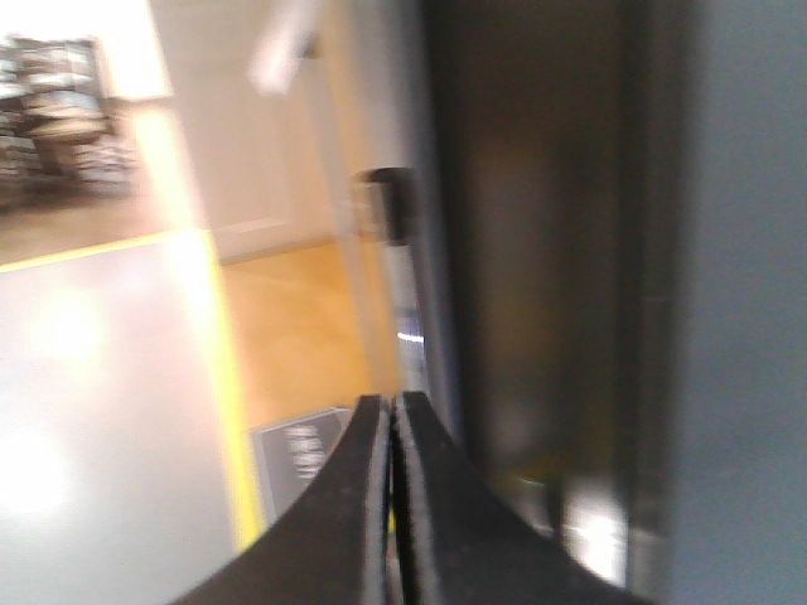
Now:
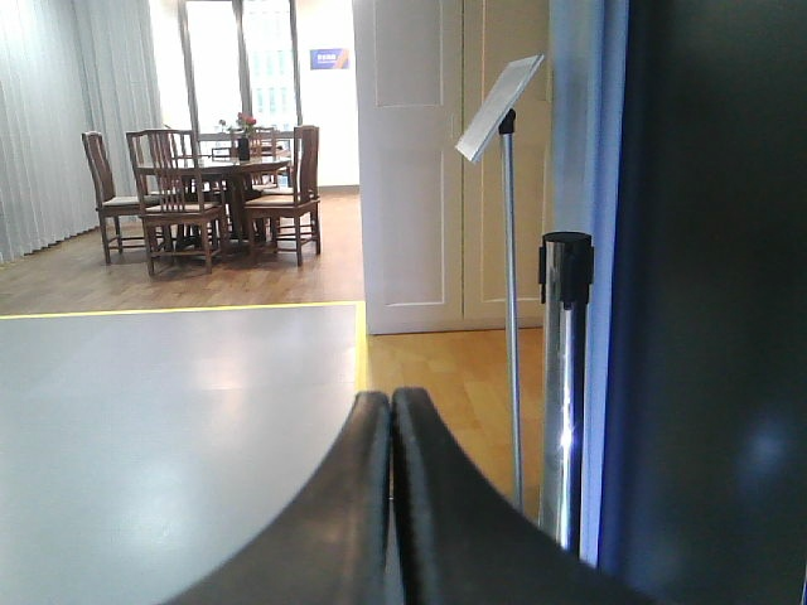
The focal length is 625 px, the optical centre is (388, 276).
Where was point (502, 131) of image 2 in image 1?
[308, 55]
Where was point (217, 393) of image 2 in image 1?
[59, 360]
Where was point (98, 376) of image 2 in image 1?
out of view
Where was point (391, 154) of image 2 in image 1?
[200, 68]
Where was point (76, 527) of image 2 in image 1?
out of view
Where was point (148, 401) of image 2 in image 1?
out of view
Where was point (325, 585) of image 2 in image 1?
on the gripper
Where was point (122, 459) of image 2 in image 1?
out of view
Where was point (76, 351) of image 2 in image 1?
out of view
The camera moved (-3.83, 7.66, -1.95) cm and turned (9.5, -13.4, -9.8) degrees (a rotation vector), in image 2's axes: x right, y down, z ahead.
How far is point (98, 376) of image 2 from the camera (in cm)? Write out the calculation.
Same point in image 1: out of view, so can't triangulate
Estimated depth: about 268.0 cm
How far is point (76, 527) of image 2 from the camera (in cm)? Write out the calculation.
Same point in image 1: out of view, so can't triangulate
Estimated depth: about 171.2 cm
